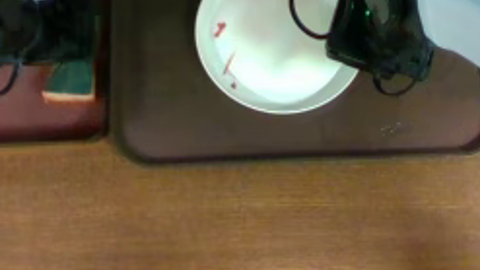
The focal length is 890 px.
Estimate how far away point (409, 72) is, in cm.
83.8
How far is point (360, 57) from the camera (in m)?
0.836
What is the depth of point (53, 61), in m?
0.805
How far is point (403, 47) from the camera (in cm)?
79.5
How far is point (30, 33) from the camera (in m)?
0.756
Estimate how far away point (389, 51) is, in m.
0.806
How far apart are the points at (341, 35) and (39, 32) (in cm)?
27.8
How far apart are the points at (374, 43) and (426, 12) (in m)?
0.161
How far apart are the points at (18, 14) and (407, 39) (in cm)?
32.6
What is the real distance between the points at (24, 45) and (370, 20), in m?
0.305
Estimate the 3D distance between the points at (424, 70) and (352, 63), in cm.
6.8
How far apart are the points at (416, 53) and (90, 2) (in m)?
0.313
